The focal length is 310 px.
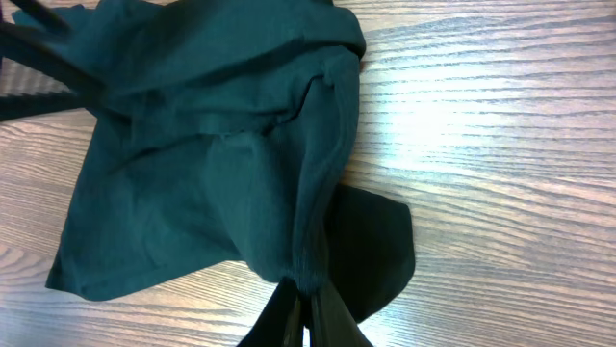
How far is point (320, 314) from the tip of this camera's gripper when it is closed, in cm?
3.1

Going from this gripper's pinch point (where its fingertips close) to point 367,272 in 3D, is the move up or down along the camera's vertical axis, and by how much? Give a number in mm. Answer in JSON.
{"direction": "down", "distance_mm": 48}

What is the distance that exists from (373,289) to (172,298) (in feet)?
0.69

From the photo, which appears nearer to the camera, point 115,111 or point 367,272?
point 367,272

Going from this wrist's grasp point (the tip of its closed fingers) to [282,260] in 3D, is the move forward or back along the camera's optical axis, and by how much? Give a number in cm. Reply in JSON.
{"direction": "forward", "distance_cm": 14.4}

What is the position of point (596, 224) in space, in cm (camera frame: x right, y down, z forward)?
(21.1, 3.8, 22.4)

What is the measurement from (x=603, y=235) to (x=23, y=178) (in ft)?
1.96

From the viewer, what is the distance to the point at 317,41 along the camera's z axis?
0.26 meters

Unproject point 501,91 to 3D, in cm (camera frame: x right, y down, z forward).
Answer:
(15.4, -6.3, 24.2)

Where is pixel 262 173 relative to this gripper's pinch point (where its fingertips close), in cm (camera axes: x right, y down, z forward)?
(-3.5, -3.4, 16.5)

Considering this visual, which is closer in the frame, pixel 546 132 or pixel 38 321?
pixel 546 132

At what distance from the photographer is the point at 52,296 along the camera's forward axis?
14.86 inches

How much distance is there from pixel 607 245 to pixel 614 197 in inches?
1.37

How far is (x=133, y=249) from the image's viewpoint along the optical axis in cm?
33.0

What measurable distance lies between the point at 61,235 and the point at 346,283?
0.34 m

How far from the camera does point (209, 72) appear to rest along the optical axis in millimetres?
280

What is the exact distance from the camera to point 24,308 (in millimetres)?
391

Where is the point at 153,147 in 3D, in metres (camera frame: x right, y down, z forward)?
(-0.157, -0.025, 0.321)

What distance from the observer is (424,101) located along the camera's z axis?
258 mm

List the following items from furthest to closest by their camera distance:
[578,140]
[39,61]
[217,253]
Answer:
[217,253]
[578,140]
[39,61]

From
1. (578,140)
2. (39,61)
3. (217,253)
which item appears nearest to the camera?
(39,61)

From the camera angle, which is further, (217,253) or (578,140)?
(217,253)

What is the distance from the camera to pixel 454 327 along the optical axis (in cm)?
25.1

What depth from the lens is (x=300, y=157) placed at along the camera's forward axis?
26.5 cm

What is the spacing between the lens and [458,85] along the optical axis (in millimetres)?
251

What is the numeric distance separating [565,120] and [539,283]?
0.12 meters

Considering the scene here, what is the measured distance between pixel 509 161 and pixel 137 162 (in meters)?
0.35
